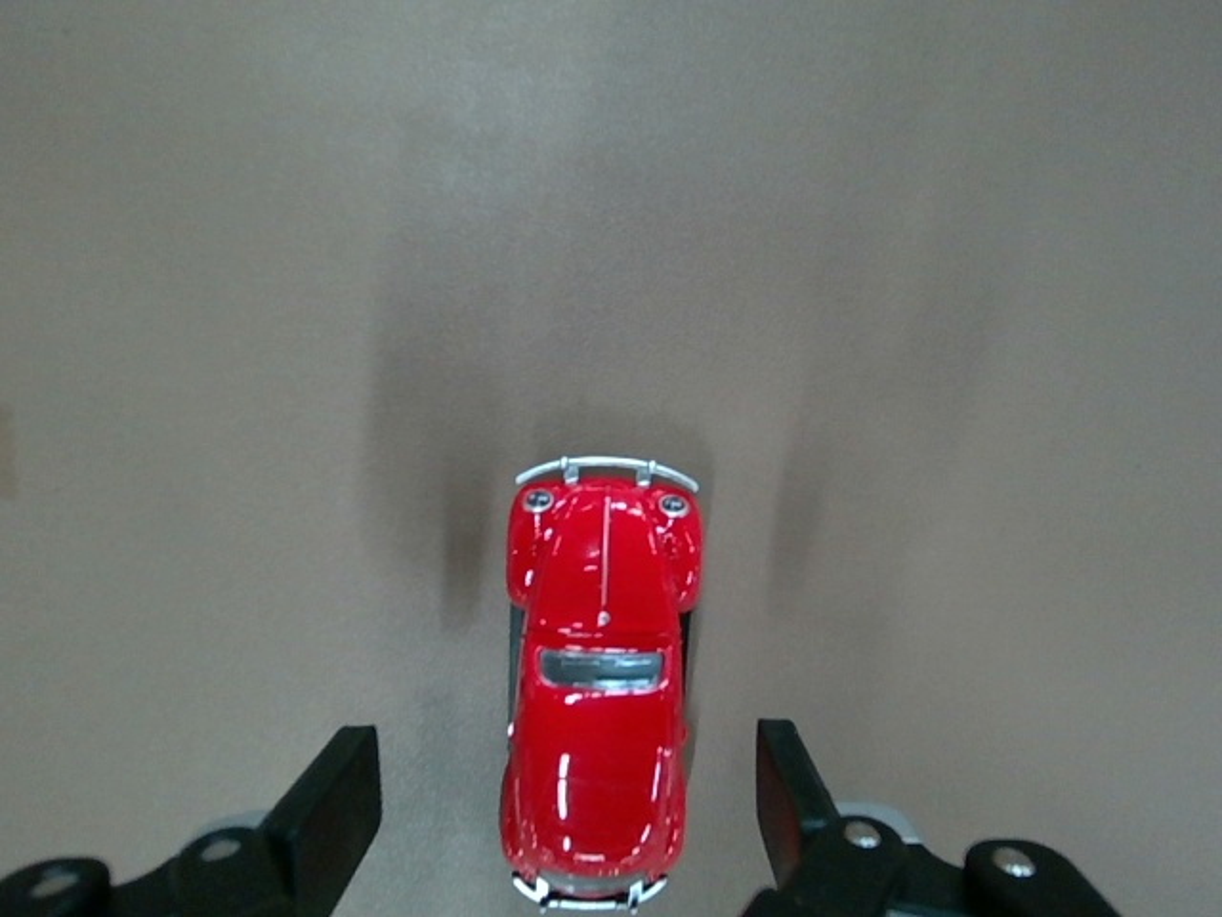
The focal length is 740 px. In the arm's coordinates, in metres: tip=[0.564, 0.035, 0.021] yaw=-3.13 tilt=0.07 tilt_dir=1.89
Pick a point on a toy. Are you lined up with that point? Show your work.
Toy: at (604, 543)
Where the gripper would land: (570, 746)
Offset right in the image ≈ 0.009 m
Offset up in the image ≈ 0.046 m
Image right, in the arm's axes = (cos(yaw), sin(yaw)) = (cos(-3.13), sin(-3.13)) = (-1.000, -0.012)
Image up, in the arm's axes = (-sin(yaw), cos(yaw)) = (0.012, -1.000)
Move = offset right * image right + offset up * image up = 0.009 * (-1.000, -0.012) + 0.046 * (0.012, -1.000) = (-0.008, -0.046) m
Goal = tip + move = (0.564, 0.035) + (-0.008, -0.046) = (0.556, -0.011) m
Distance to move = sqrt((-0.008)^2 + (-0.046)^2) = 0.047 m
Lined up (within 0.02 m)? 0.047 >= 0.02, so no
